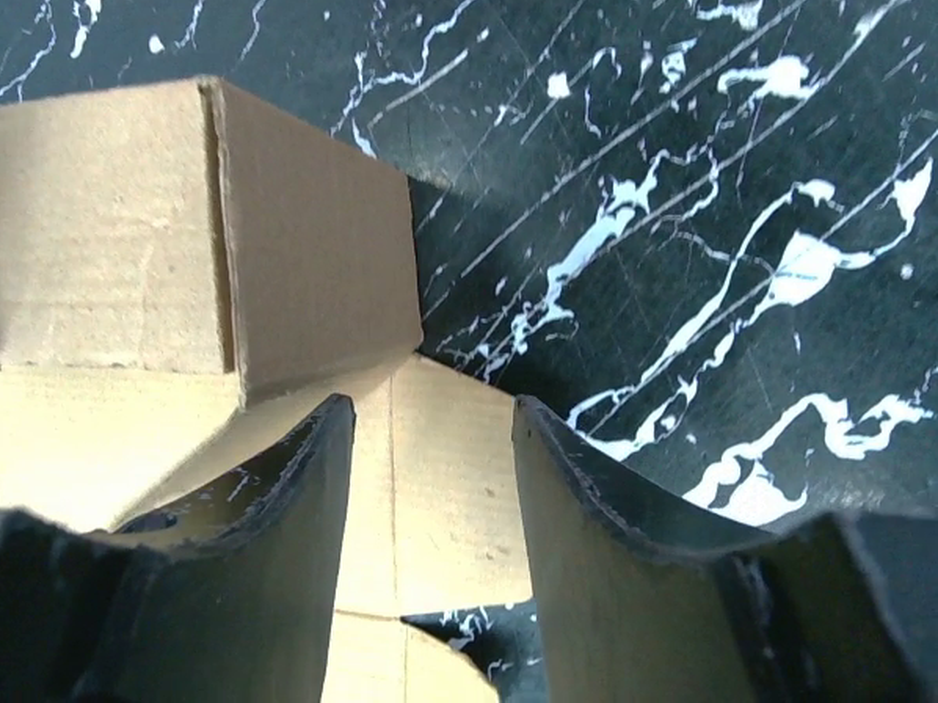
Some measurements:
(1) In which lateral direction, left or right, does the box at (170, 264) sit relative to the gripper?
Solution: Left
